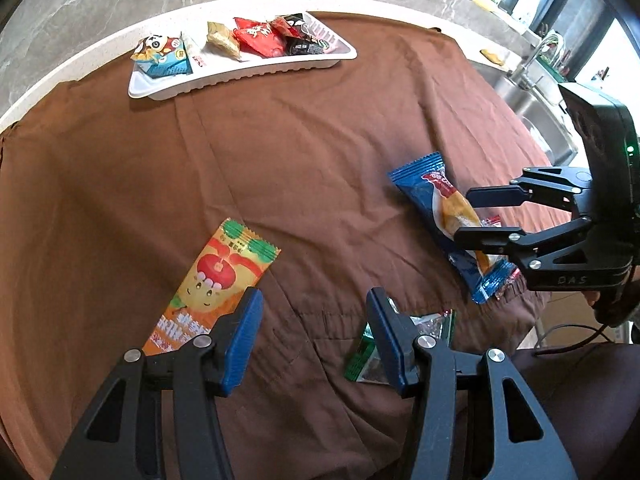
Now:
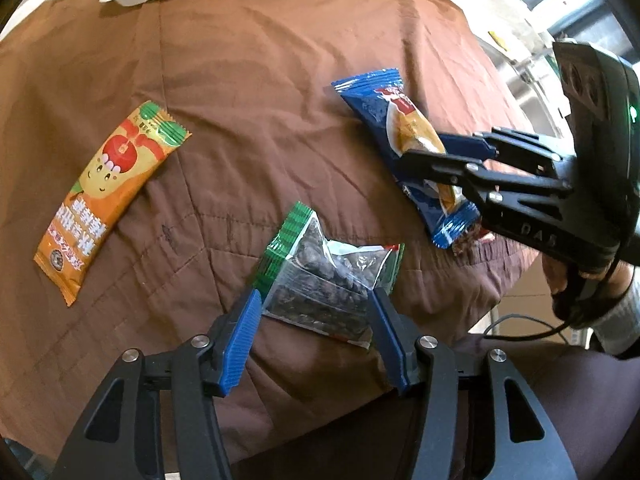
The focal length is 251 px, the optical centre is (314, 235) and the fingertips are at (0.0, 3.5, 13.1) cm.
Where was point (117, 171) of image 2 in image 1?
[218, 288]
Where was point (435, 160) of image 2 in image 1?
[483, 234]
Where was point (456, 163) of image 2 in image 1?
[501, 234]
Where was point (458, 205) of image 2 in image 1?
[493, 266]
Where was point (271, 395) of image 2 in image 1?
[370, 437]
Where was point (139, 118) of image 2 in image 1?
[226, 237]
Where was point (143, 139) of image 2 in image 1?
[238, 258]
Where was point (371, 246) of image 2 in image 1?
[432, 315]
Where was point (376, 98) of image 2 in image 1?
[422, 185]
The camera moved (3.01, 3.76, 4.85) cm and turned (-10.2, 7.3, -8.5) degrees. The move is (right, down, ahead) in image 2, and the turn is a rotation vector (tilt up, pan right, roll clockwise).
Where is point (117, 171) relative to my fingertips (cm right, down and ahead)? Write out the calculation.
Same point in image 1: (218, 288)
Lens distortion: too large to triangulate
Depth by eye ≈ 11.7 cm
Right of the camera ≈ -12.3 cm
Down from the camera ≈ -4.0 cm
From the fingertips = (right, down, depth) - fingertips = (-12.3, -4.0, 11.7) - (0.0, 3.5, 13.1) = (-12.3, -7.5, -1.4) cm
If I closed now, would that point be between the fingertips? no
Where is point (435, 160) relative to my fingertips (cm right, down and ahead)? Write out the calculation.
Same point in image 1: (483, 234)
Lens distortion: too large to triangulate
Depth by eye ≈ 13.9 cm
Right of the camera ≈ 7.5 cm
Down from the camera ≈ -4.7 cm
From the fingertips = (right, down, depth) - fingertips = (7.5, -4.7, 13.9) - (0.0, 3.5, 13.1) = (7.5, -8.2, 0.8) cm
If I closed now, would that point be between the fingertips? no
